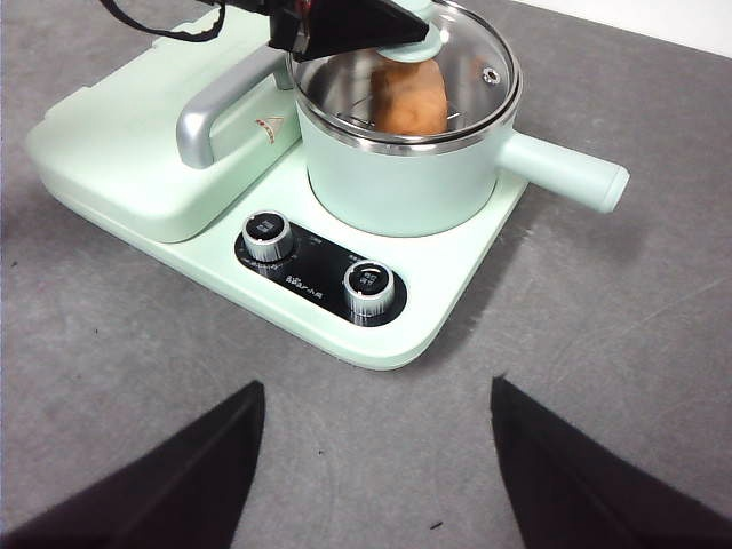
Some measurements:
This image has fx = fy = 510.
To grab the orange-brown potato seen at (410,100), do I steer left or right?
Right.
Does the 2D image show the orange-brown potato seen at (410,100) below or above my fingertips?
Above.
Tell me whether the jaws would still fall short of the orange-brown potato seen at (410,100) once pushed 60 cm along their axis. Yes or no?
No.
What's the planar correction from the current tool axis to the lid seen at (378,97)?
0.2 cm to the right, 5.5 cm up.
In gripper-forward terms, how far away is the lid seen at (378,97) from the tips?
Approximately 28.4 cm.
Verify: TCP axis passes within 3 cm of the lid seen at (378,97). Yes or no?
No.
